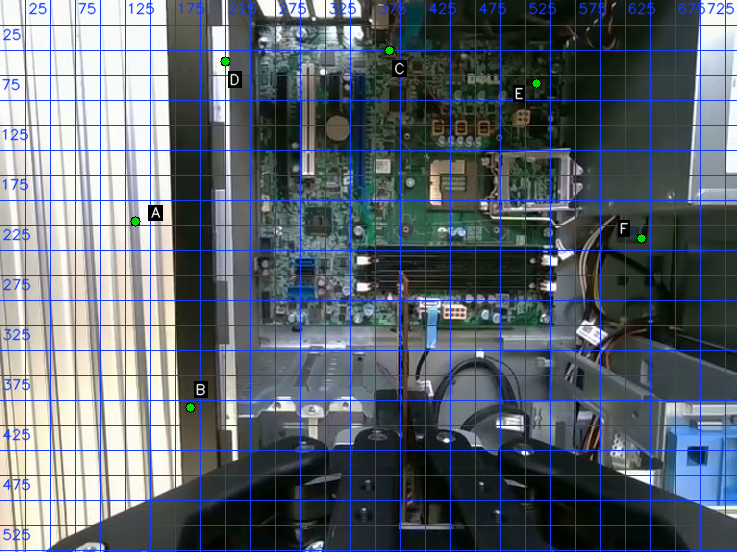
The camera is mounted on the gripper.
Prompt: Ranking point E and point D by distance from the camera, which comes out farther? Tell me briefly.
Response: Looks like point E.

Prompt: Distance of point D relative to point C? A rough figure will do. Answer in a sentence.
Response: My estimate is 18 cm.

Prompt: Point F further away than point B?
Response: yes

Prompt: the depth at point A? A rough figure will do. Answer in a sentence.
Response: I'd estimate 39 cm.

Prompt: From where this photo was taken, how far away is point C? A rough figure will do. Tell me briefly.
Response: About 36 cm.

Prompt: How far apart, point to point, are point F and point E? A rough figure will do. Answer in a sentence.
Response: It comes to 16 cm.

